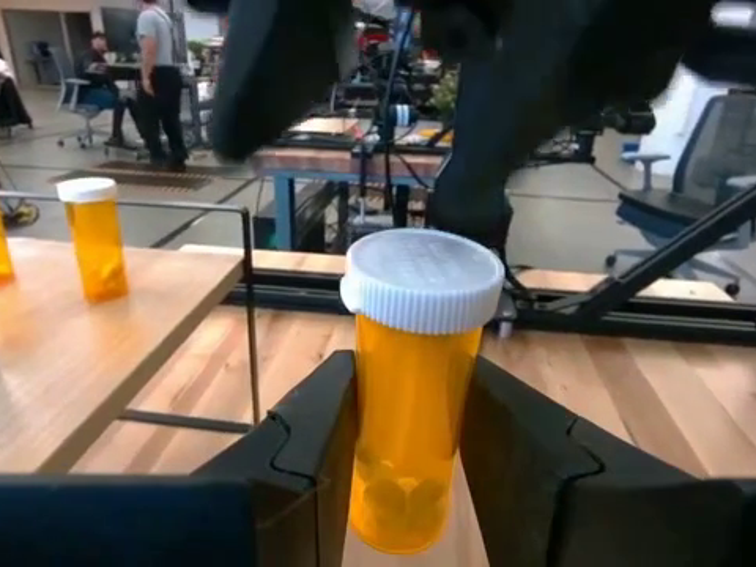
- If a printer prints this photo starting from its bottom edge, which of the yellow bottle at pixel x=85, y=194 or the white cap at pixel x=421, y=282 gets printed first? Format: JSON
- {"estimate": "the white cap"}
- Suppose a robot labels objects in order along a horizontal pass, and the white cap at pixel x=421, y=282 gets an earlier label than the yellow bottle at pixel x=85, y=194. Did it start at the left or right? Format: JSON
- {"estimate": "right"}
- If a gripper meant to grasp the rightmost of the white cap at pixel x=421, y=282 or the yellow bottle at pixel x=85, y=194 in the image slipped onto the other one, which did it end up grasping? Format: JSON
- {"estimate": "the yellow bottle"}
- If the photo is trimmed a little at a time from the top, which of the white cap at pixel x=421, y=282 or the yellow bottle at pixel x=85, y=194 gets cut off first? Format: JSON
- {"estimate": "the yellow bottle"}
